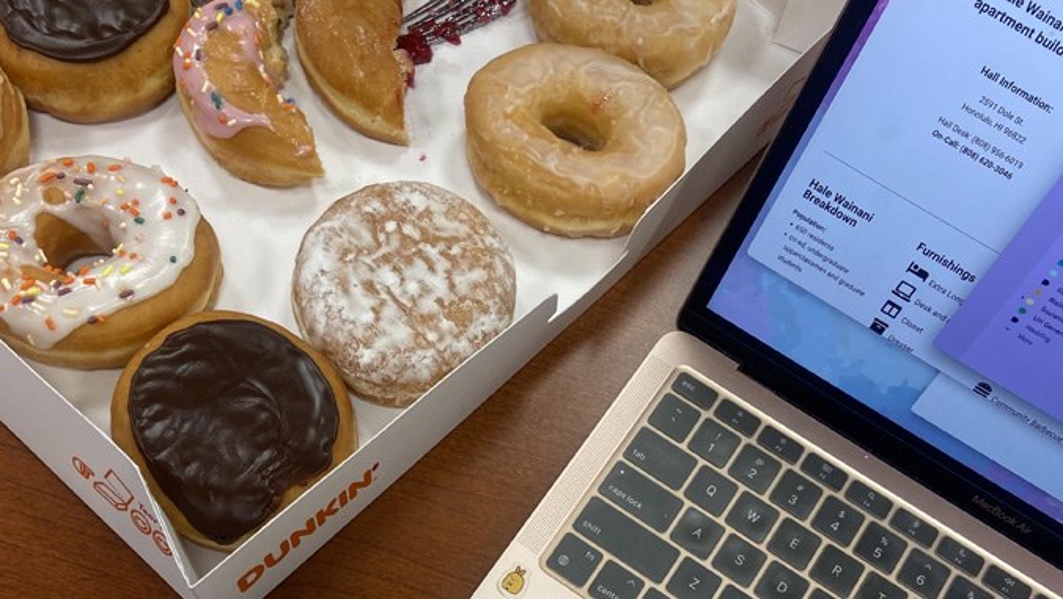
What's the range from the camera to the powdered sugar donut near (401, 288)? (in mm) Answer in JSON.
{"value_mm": 663}
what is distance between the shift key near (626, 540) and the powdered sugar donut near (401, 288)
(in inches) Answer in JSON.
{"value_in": 6.0}
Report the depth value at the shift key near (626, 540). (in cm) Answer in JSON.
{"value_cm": 58.4}
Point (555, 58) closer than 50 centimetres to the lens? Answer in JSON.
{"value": false}
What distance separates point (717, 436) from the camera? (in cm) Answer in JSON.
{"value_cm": 60.0}
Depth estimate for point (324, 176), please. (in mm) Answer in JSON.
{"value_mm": 725}
